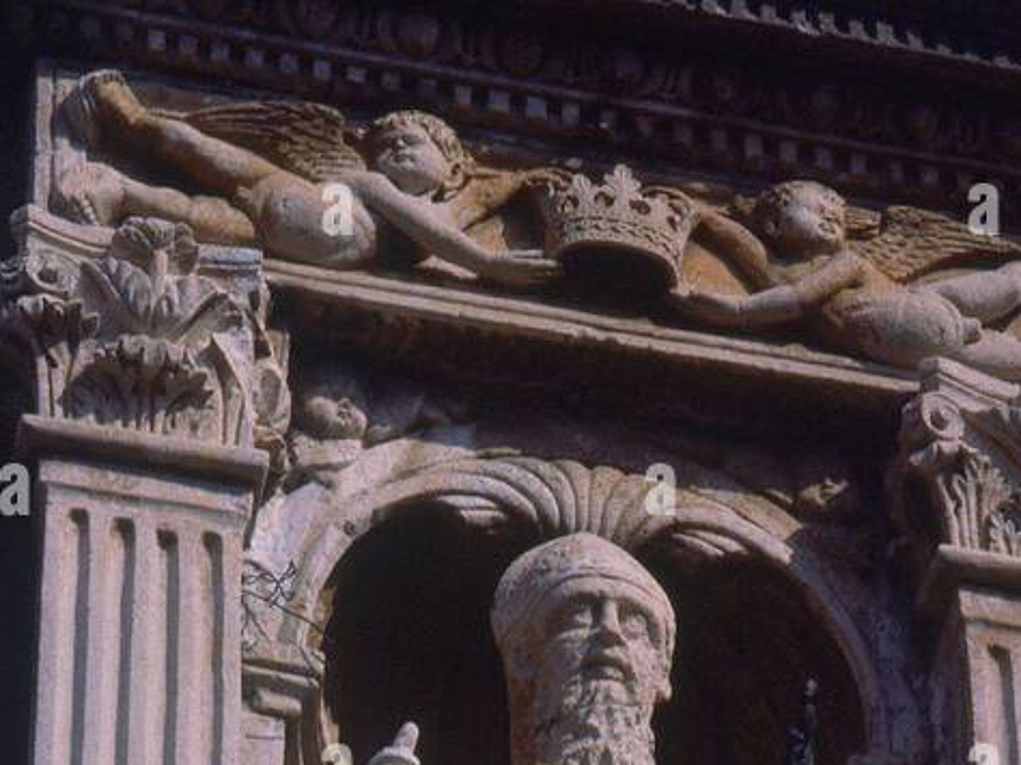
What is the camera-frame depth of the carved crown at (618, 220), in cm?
673.4
